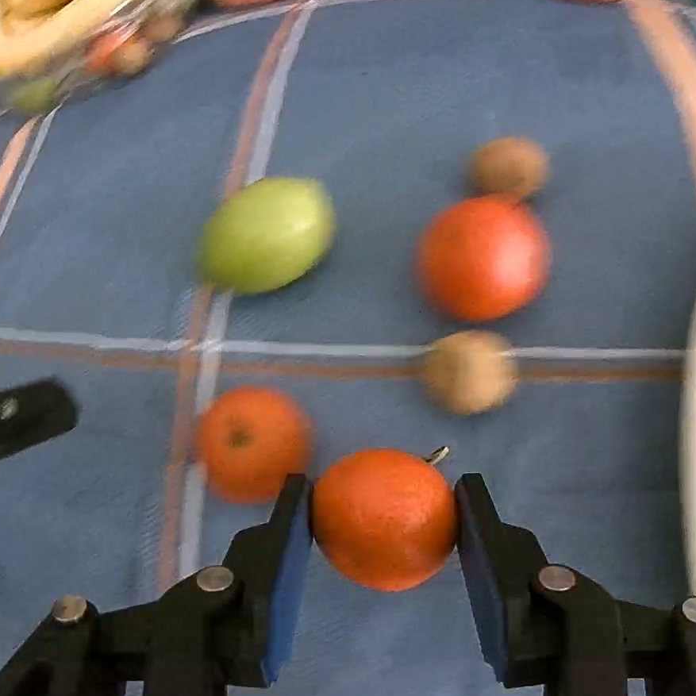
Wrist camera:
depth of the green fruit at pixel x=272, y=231 ~5.9 in.
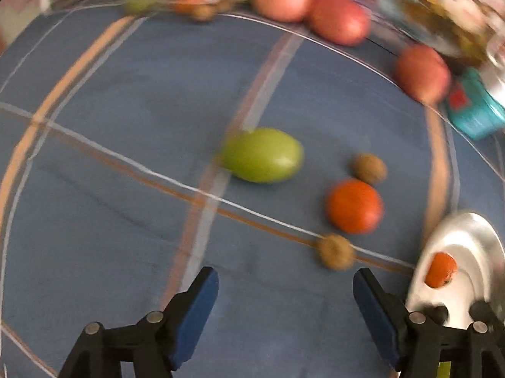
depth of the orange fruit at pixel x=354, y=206 ~6.0 in.
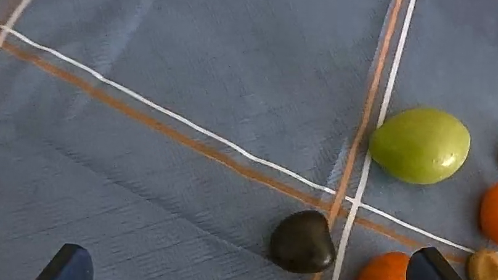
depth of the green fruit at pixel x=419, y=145 ~6.3 in.
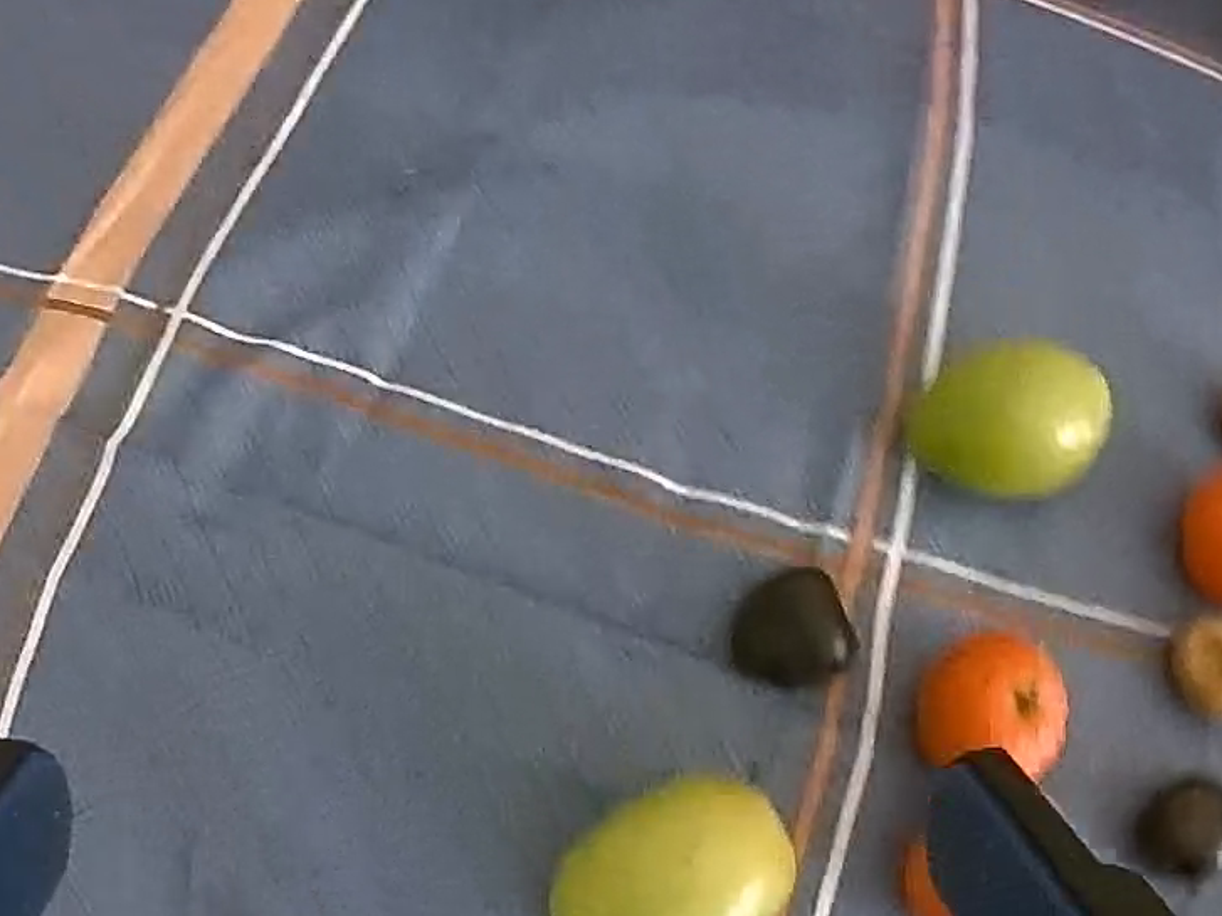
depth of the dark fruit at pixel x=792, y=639 ~8.3 in.
